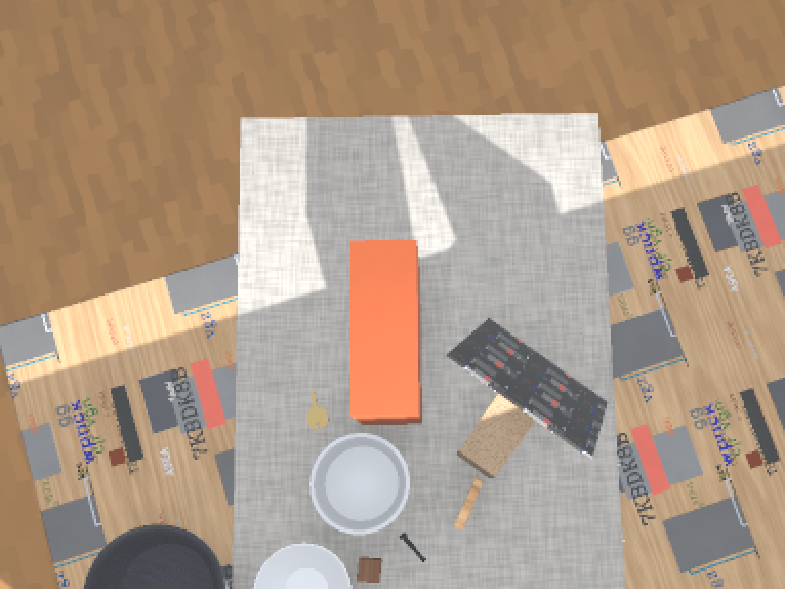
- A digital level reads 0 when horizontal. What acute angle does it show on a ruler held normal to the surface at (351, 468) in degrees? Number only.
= 90
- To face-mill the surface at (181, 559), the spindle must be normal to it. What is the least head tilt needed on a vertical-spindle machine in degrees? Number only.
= 1
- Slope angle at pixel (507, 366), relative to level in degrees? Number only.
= 66
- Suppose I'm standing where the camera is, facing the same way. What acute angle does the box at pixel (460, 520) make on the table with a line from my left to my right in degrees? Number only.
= 64
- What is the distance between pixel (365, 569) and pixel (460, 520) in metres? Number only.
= 0.118
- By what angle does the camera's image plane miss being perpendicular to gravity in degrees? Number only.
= 12
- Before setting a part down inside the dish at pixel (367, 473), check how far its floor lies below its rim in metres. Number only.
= 0.027
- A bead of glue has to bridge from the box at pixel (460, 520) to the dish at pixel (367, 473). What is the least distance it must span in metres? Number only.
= 0.060
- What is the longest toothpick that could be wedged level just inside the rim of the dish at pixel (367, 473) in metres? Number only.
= 0.103
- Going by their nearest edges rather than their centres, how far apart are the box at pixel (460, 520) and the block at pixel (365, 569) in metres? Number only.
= 0.089
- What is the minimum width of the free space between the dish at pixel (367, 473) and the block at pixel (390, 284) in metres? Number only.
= 0.011
